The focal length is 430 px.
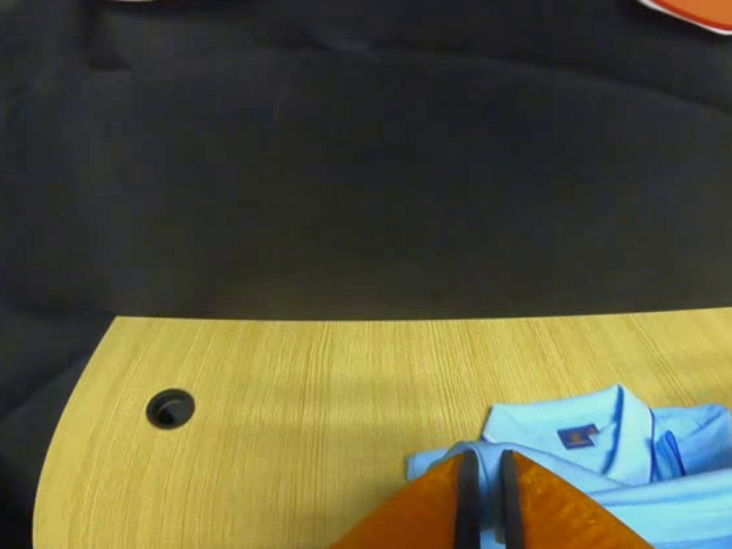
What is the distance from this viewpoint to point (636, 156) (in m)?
0.29

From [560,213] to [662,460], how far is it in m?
0.28

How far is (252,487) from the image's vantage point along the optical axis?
32.3cm

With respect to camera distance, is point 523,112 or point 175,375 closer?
point 523,112

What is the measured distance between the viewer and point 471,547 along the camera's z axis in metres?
0.08

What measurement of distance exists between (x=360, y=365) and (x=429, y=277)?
13.3 cm

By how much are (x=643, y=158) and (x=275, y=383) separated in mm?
438

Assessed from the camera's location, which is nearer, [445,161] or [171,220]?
[445,161]

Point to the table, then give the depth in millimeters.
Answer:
[240,464], 346 millimeters

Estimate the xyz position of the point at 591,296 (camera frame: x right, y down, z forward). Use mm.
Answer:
(261, 29, 438)

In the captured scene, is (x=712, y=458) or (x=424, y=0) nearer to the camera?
(x=424, y=0)

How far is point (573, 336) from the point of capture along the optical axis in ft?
1.50

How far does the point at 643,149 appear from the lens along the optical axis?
0.942ft

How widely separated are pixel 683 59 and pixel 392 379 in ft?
1.44

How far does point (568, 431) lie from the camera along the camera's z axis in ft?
1.11

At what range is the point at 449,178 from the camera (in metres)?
0.33

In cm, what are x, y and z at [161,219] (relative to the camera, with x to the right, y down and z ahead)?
(-20.7, -6.1, 38.1)

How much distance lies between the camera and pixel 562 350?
0.44m
